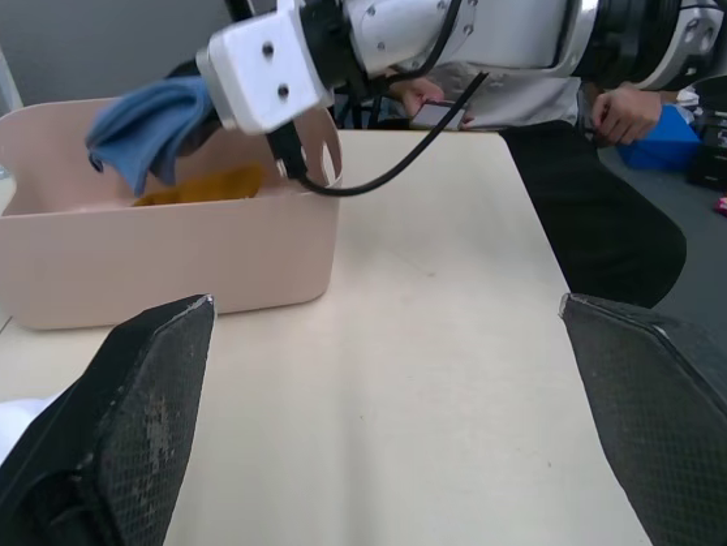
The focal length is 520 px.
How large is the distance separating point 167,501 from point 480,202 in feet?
1.473

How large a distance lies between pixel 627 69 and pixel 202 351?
0.274 meters

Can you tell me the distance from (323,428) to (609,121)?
2.687ft

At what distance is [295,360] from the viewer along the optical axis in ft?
1.104

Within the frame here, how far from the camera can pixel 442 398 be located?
313 mm

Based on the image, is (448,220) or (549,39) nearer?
(549,39)

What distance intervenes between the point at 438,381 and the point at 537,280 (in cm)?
13.1

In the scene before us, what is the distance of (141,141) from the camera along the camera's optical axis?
30.4 cm

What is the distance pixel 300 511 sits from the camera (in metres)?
0.258

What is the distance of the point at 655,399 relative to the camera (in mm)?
74

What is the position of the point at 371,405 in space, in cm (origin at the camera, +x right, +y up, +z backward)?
(0.5, -7.9, -30.9)

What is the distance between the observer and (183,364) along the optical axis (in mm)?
80

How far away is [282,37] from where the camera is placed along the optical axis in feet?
0.756

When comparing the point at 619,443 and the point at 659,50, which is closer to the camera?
the point at 619,443

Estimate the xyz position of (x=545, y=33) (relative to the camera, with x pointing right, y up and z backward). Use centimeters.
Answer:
(9.2, 12.1, -25.8)

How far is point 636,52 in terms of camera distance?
264mm

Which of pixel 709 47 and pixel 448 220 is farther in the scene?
pixel 448 220

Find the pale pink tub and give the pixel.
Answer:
(133, 261)
